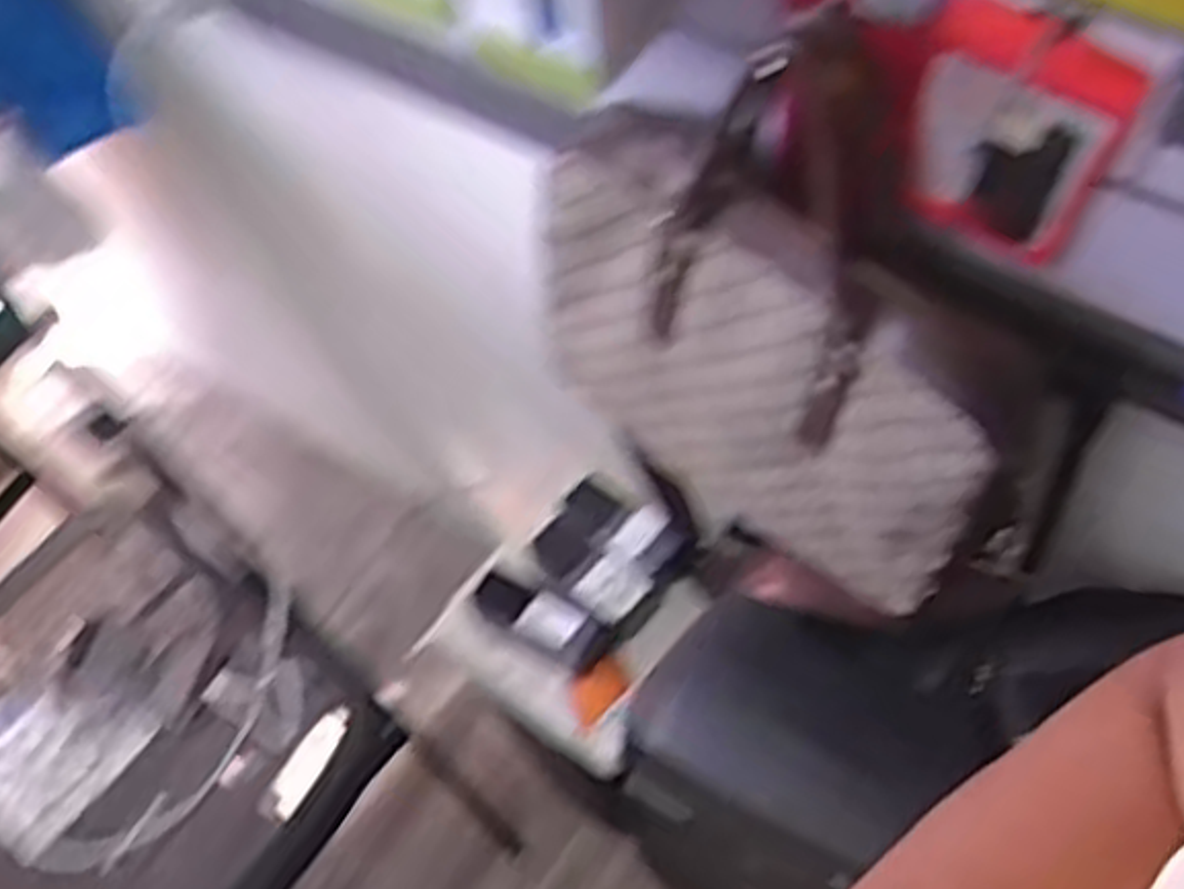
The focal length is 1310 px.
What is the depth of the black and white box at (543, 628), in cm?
126.1
